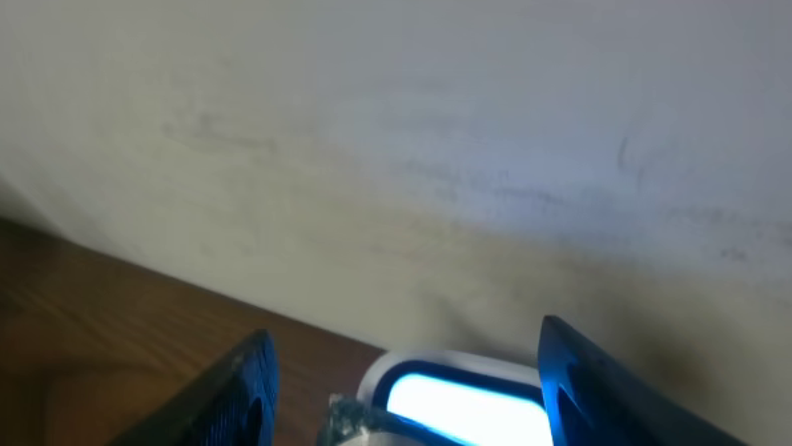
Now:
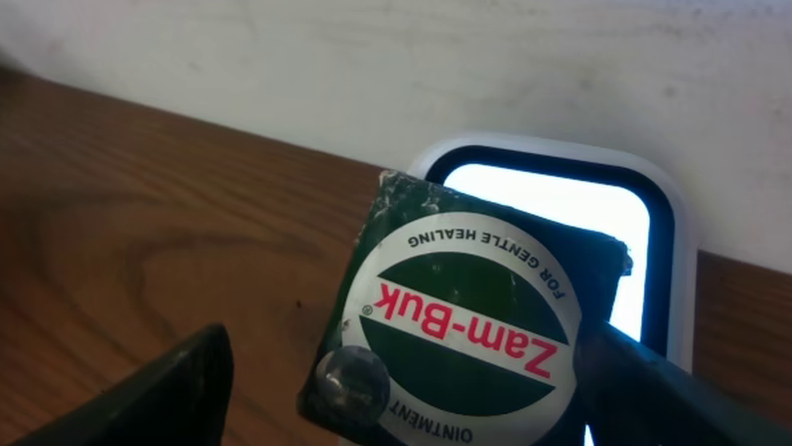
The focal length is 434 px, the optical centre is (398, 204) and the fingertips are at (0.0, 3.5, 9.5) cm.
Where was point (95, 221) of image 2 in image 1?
[98, 392]
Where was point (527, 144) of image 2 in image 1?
[458, 360]
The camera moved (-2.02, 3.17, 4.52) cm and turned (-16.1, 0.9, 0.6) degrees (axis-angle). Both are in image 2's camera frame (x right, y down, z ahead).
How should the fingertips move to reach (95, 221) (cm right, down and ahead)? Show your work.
Same point in image 1: (98, 392)
Lens distortion: small
Without the rotation = (98, 392) rotated by (16.1, -0.9, -0.6) degrees = (113, 264)
Shift in y = 264 − 221 = 43 px
Pixels from centre = 264 − 204 = 60 px
Depth = (focal length × move down − pixels from centre × move ahead) / shift = (434 × 3.17 − 60 × 4.52) / 43 = (1375.78 − 271.2) / 43 = 1104.58 / 43 = 25.7 cm
Right of the camera ≈ -18.2 cm
Down from the camera ≈ 1.0 cm
From the fingertips = (right, down, depth) − fingertips = (-18.2, 1.0, 25.7) − (0.0, 3.5, 9.5) = (-18.2, -2.5, 16.2) cm
Is that point where the fingertips would close? no
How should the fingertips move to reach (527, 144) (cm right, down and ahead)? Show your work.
Same point in image 1: (458, 360)
Lens distortion: small
Without the rotation = (458, 360) rotated by (16.1, -0.9, -0.6) degrees = (449, 231)
Shift in y = 231 − 144 = 87 px
Pixels from centre = 231 − 204 = 27 px
Depth = (focal length × move down − pixels from centre × move ahead) / shift = (434 × 3.17 − 27 × 4.52) / 87 = (1375.78 − 122.04) / 87 = 1253.74 / 87 = 14.4 cm
Right of the camera = (x − centre x) × depth / focal length = (527 − 398) × 14.4 / 434 = 4.3 cm
Down from the camera = (y − centre y) × depth / focal length = (144 − 204) × 14.4 / 434 = -2.0 cm
From the fingertips = (right, down, depth) − fingertips = (4.3, -2.0, 14.4) − (0.0, 3.5, 9.5) = (4.3, -5.5, 4.9) cm
Is that point where the fingertips would close? no
